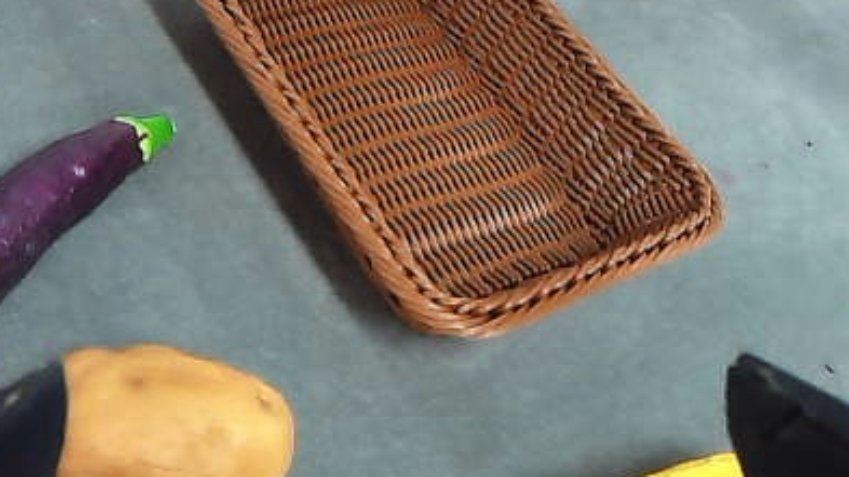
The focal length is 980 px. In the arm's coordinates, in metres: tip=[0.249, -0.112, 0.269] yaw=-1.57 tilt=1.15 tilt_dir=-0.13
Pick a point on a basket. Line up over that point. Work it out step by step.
Basket: at (493, 171)
Going straight down, the gripper lands: below the image
Offset right in the image ≈ 0.118 m
Offset up in the image ≈ 0.305 m
Image right, in the arm's axes = (cos(yaw), sin(yaw)) = (cos(-1.57), sin(-1.57)) = (0.001, -1.000)
Image up, in the arm's axes = (-sin(yaw), cos(yaw)) = (1.000, 0.001)
Move = offset right * image right + offset up * image up = 0.118 * (0.001, -1.000) + 0.305 * (1.000, 0.001) = (0.305, -0.118) m
Goal = tip + move = (0.249, -0.112) + (0.305, -0.118) = (0.554, -0.230) m
Length of the move = sqrt(0.305^2 + (-0.118)^2) = 0.327 m
Lined up to begin with (within 0.02 m)? 0.327 >= 0.02, so no
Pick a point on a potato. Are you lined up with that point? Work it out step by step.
Potato: at (180, 434)
Going straight down, the gripper lands: below the image
Offset right in the image ≈ -0.024 m
Offset up in the image ≈ 0.101 m
Image right, in the arm's axes = (cos(yaw), sin(yaw)) = (cos(-1.57), sin(-1.57)) = (0.001, -1.000)
Image up, in the arm's axes = (-sin(yaw), cos(yaw)) = (1.000, 0.001)
Move = offset right * image right + offset up * image up = -0.024 * (0.001, -1.000) + 0.101 * (1.000, 0.001) = (0.101, 0.024) m
Goal = tip + move = (0.249, -0.112) + (0.101, 0.024) = (0.350, -0.088) m
Length of the move = sqrt(0.101^2 + 0.024^2) = 0.104 m
Lined up (within 0.02 m)? 0.104 >= 0.02, so no
